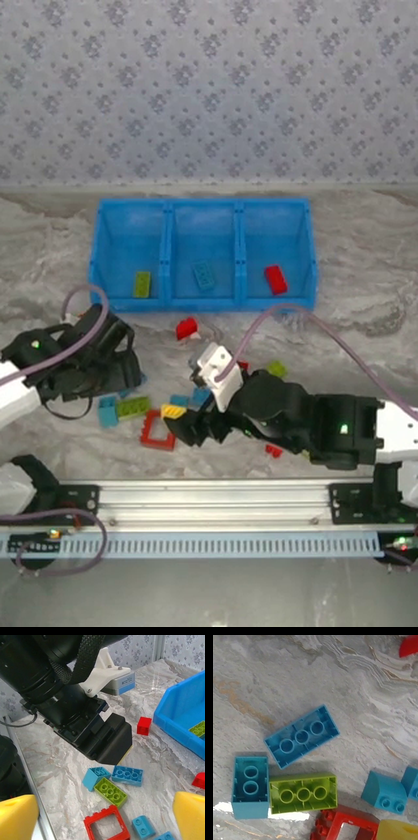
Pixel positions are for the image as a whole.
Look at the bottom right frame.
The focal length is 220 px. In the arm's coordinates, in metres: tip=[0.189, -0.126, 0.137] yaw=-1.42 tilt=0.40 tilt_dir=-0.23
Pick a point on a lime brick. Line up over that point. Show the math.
Lime brick: pixel (303, 793)
Where the gripper would land: (273, 779)
Error right in the picture ~ 0.029 m
Error up in the picture ~ -0.016 m
Picture right, in the arm's axes = (cos(yaw), sin(yaw)) = (cos(-1.42), sin(-1.42)) = (0.150, -0.989)
Picture up, in the arm's axes = (-sin(yaw), cos(yaw)) = (0.989, 0.150)
Move = error right * picture right + error up * picture up = 0.029 * (0.150, -0.989) + (-0.016) * (0.989, 0.150) = (-0.011, -0.031) m
Goal = tip + move = (0.189, -0.126) + (-0.011, -0.031) = (0.178, -0.157) m
Length of the move = sqrt((-0.011)**2 + (-0.031)**2) = 0.033 m
Already lined up (within 0.02 m)? 0.033 >= 0.02, so no
